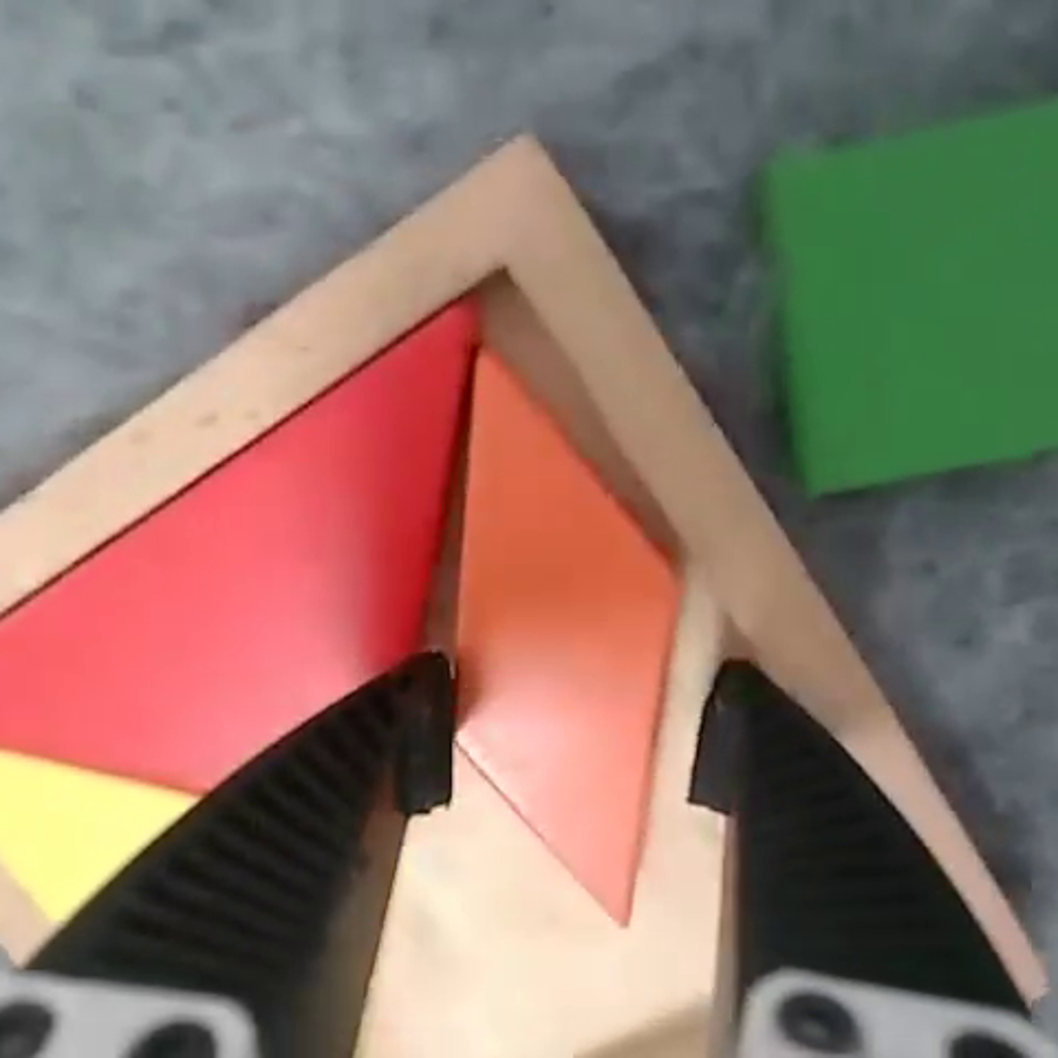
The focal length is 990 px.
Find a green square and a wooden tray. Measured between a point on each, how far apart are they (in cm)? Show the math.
Green square: at (966, 274), depth ≈ 10.1 cm
Wooden tray: at (197, 433), depth ≈ 11.7 cm
Gap across the image ≈ 8.5 cm
Depth gap = 11.7 − 10.1 = 1.6 cm
Straight-line distance = √(gap across the image² + depth gap²) = √(8.5² + 1.6²) = 8.6 cm
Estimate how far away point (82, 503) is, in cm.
12.1
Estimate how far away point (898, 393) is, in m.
0.106
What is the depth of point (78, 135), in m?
0.118
